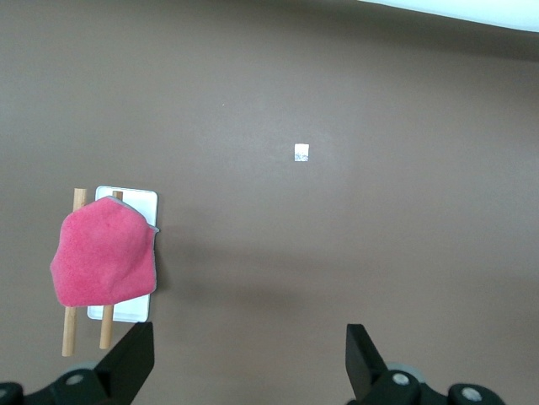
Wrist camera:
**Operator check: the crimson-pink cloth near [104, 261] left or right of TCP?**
Going by the photo, left.

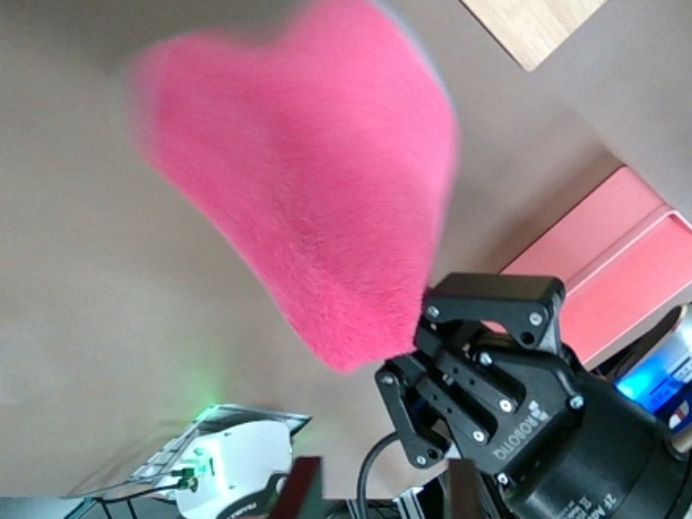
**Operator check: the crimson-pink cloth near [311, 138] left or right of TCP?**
Going by the photo, left.

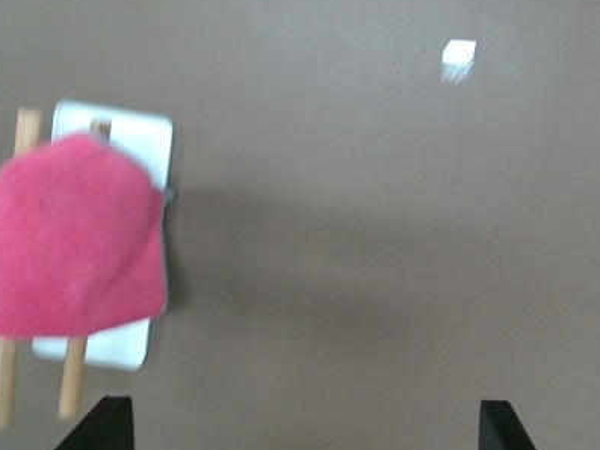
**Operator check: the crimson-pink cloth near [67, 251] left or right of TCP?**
Going by the photo, left.

